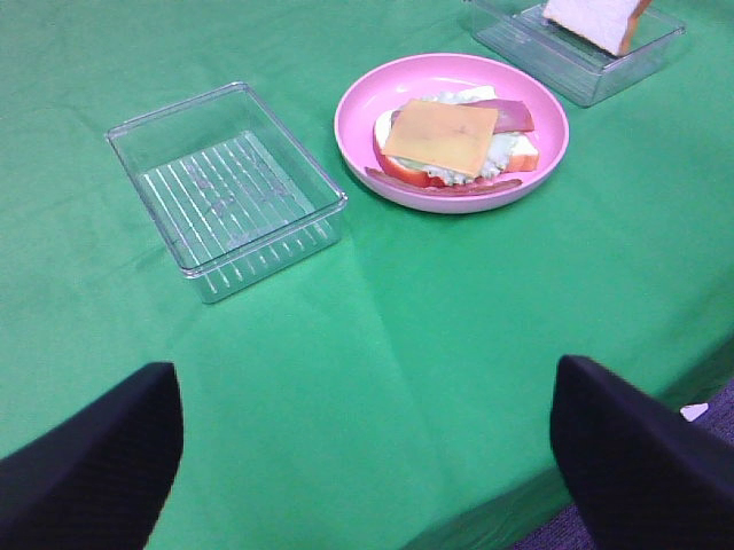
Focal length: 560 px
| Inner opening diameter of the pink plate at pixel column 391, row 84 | 19.8 cm |
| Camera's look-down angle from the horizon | 53° |
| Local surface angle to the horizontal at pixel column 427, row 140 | 4° |
